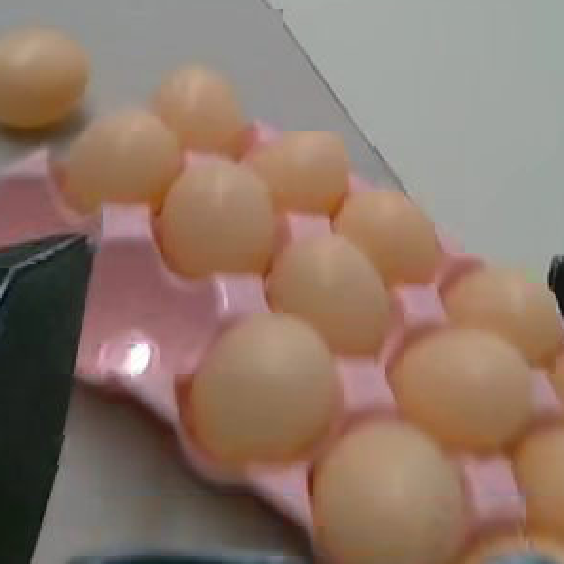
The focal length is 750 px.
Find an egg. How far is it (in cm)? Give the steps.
Position in the image: (31, 75)
Edges: (10, 33), (55, 123)
Size in pixels = √((55 − 10)² + (123 − 33)²) = 101 px
Physical size ≈ 3.8 cm
Depth = focal length × physical size / size in pixels = 750 × 3.8 / 101 = 28.2 cm
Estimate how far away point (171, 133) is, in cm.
25.5
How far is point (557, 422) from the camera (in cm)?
23.6
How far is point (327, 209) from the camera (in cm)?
26.7
